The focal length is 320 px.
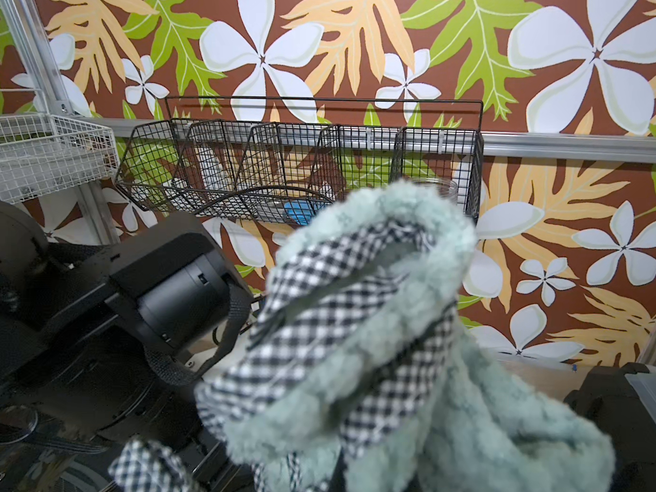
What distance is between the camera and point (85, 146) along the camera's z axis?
657 mm

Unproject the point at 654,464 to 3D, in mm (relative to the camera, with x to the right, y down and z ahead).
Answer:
(292, 183, 245)

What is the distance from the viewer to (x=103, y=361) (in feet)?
0.631

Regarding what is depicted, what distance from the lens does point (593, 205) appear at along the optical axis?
470 millimetres

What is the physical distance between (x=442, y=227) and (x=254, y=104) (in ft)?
1.994

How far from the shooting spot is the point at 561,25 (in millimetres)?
402

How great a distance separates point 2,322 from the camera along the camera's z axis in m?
0.157

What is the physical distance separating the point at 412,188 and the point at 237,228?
2.321ft

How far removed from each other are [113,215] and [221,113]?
0.418 m

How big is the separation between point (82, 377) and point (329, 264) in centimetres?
18.3

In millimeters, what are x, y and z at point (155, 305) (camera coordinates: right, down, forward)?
(-95, 31, 194)

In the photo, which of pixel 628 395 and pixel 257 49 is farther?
pixel 257 49

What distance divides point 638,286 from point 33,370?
2.471 ft

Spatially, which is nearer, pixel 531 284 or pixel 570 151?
pixel 570 151

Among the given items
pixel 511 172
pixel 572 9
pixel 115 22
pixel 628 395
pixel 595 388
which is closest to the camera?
pixel 628 395

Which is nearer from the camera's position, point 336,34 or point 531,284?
point 336,34

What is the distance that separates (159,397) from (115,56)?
2.234 feet

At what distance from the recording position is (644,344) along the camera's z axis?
20.61 inches

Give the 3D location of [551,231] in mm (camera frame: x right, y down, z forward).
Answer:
(387, -23, 509)

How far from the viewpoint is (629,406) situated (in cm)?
29.1

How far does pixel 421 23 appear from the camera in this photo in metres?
0.462

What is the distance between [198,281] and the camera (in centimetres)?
20.0

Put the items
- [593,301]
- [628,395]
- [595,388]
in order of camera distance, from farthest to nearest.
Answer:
[593,301]
[595,388]
[628,395]
